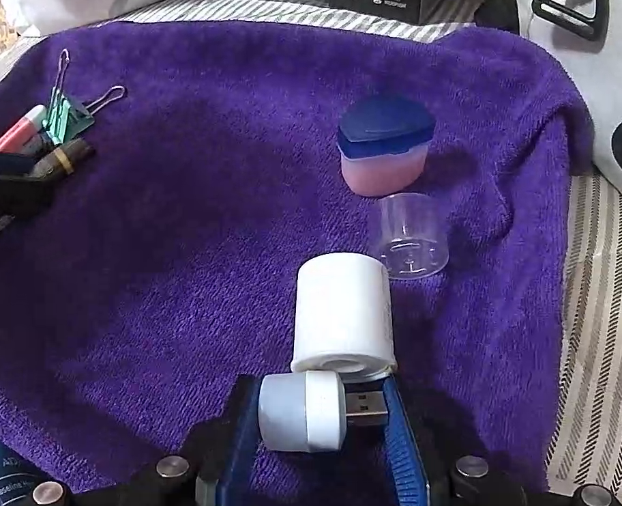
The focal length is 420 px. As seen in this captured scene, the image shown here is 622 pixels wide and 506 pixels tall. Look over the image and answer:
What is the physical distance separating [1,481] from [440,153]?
8.10 inches

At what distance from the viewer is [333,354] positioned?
105 mm

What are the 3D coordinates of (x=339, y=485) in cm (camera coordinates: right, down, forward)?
(0.8, 6.7, 10.8)

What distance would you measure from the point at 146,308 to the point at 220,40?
0.481 feet

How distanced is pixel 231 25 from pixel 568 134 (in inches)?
6.81

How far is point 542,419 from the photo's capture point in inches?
3.37

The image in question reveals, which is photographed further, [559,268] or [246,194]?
[246,194]

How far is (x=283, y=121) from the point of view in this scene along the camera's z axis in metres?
0.194

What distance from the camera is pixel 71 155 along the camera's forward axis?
7.43 inches

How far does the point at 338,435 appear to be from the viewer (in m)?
0.099

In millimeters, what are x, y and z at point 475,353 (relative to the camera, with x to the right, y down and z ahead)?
(52, 31, 122)

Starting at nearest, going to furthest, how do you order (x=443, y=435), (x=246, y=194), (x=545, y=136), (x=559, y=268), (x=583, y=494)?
1. (x=583, y=494)
2. (x=443, y=435)
3. (x=559, y=268)
4. (x=545, y=136)
5. (x=246, y=194)

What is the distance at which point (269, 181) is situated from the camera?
175mm

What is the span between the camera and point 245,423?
0.299 feet

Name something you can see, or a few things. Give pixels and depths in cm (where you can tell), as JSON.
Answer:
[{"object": "blue lid", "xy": [381, 150], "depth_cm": 14.2}, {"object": "small white USB light", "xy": [304, 410], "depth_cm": 10.2}, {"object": "white cylinder", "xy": [344, 310], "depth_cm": 11.1}, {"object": "clear cap", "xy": [410, 235]}]

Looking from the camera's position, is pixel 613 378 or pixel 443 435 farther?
pixel 613 378

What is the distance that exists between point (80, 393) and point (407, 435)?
11.6 centimetres

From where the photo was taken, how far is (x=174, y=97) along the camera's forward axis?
217 mm
